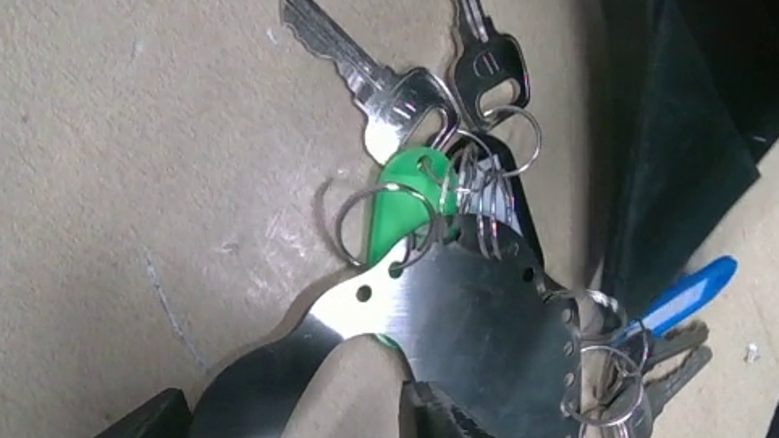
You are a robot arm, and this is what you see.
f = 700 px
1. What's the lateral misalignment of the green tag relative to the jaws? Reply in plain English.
The horizontal offset in the image from the tool tip to the green tag is 2.8 centimeters right.
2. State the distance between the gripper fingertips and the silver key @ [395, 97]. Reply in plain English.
Distance from the fingertips to the silver key @ [395, 97]: 7.3 centimeters.
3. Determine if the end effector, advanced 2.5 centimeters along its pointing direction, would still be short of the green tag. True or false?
True
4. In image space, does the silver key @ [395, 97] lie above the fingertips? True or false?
True.
